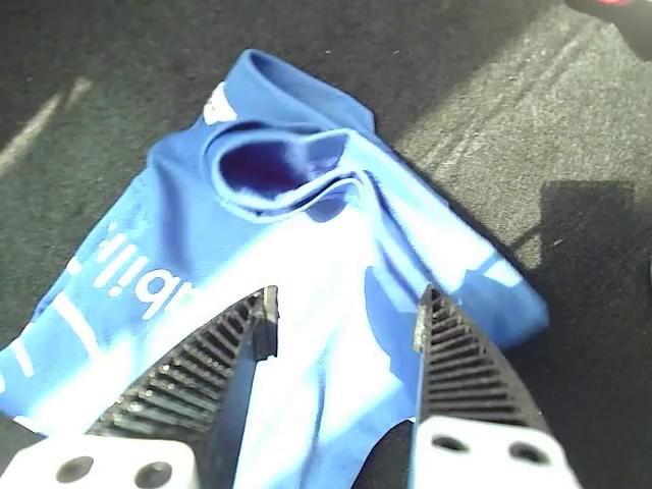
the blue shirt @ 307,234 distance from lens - 18.3 centimetres
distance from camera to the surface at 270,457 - 19.9 centimetres
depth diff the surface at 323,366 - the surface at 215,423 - 10.6 centimetres
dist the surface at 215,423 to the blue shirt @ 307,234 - 10.6 centimetres
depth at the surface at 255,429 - 19.8 centimetres
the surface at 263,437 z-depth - 19.8 centimetres
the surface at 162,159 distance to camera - 18.1 centimetres
